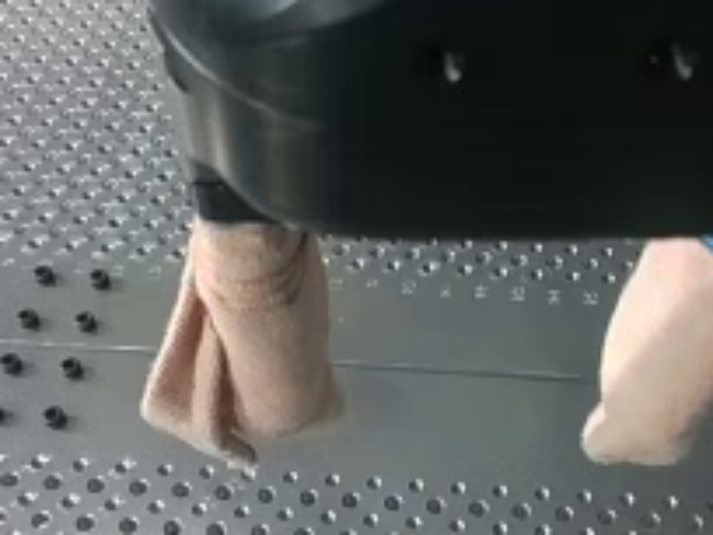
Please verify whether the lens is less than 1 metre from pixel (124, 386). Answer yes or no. Yes.
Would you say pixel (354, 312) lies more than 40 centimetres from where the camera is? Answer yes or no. Yes.
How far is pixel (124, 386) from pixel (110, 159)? 17.1 centimetres.
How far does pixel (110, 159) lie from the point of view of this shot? 65.0 centimetres.
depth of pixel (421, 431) 51.5 centimetres.
